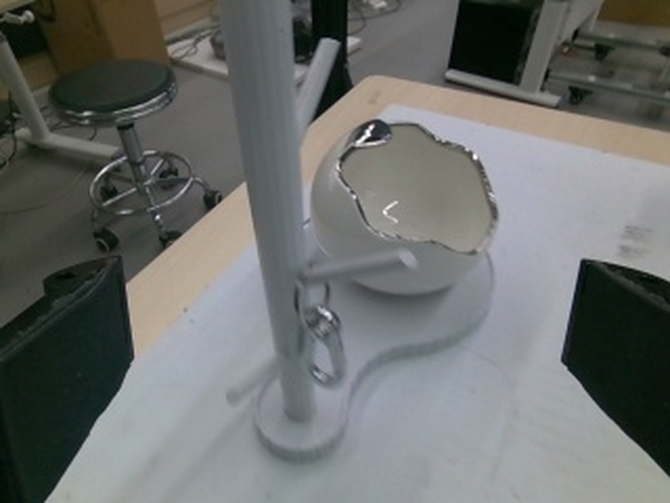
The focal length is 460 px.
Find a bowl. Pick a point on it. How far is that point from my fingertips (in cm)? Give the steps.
Where the fingertips would meet: pixel (340, 281), depth ≈ 11.4 cm
Bowl: pixel (400, 191), depth ≈ 35.9 cm
Forward = object depth − fingertip depth = 35.9 − 11.4 = 24.5 cm
Right of the fingertips ≈ 6.9 cm
Down from the fingertips ≈ -5.5 cm
Straight-line distance = √(forward² + right² + down²) = √(24.5² + 6.9² + (-5.5)²) = 26.0 cm
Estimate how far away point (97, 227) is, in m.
1.35
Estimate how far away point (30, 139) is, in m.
1.70
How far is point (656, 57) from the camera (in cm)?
205.1
